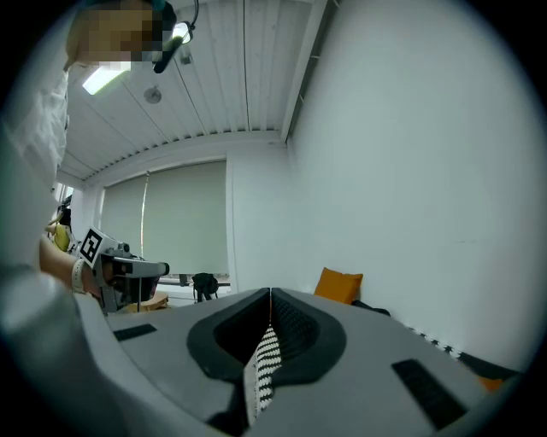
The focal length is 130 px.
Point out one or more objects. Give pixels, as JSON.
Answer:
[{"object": "ceiling lamp", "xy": [107, 78]}]

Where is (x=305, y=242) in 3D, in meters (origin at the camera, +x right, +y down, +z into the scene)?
(0.387, 0.284, 1.557)

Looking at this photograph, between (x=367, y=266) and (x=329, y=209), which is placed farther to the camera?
(x=329, y=209)

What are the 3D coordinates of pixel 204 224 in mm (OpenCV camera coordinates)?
(-1041, 61, 1791)

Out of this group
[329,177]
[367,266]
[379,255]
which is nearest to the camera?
[379,255]

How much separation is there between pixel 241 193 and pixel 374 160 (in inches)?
61.93

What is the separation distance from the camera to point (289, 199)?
1793 millimetres

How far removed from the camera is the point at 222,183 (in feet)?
6.22

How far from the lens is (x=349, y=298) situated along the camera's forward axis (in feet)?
2.02

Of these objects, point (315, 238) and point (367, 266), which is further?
point (315, 238)

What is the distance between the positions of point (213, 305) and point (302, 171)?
5.616 ft

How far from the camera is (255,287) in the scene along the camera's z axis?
5.191ft

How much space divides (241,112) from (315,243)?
199.7 cm

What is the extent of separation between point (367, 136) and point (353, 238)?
0.62 metres

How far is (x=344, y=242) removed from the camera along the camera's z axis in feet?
2.78

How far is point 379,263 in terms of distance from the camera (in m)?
0.54

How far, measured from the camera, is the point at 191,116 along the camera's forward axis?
136.7 centimetres

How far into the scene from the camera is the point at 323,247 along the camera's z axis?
113.8cm
